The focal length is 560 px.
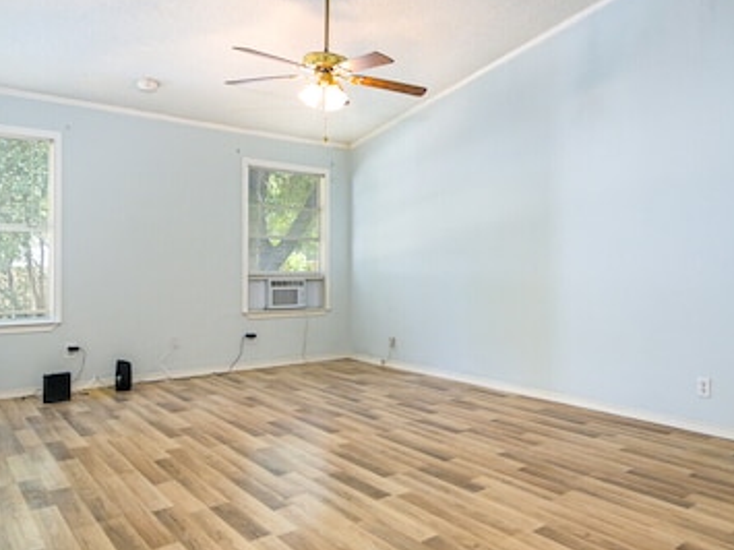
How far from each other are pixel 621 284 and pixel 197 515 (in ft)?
10.1

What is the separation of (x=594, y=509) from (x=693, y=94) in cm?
273

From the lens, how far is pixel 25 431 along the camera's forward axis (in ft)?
14.5

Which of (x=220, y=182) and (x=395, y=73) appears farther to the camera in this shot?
(x=220, y=182)

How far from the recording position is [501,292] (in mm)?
5068

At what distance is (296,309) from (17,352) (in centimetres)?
265

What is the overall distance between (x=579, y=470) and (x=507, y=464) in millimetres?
403

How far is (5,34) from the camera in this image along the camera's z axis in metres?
4.50

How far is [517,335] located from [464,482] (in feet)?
7.22

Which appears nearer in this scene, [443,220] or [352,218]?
[443,220]

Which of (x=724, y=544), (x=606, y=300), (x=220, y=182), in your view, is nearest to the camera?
(x=724, y=544)

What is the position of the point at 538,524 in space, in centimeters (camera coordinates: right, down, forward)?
(75, 107, 240)

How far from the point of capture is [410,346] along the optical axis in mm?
6293

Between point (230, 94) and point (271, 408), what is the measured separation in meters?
3.00

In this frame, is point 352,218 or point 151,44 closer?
point 151,44

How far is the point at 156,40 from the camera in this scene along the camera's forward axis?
4.55 meters

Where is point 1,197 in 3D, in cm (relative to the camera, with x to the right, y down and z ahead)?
(-318, -71, 557)

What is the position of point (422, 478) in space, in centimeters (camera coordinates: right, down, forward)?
(32, 107, 303)

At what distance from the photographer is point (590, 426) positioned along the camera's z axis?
3.76 meters

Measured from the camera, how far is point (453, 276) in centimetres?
567

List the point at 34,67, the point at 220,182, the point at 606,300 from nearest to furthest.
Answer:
the point at 606,300 < the point at 34,67 < the point at 220,182

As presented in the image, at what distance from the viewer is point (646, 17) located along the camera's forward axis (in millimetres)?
3712

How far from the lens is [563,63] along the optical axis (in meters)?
4.37
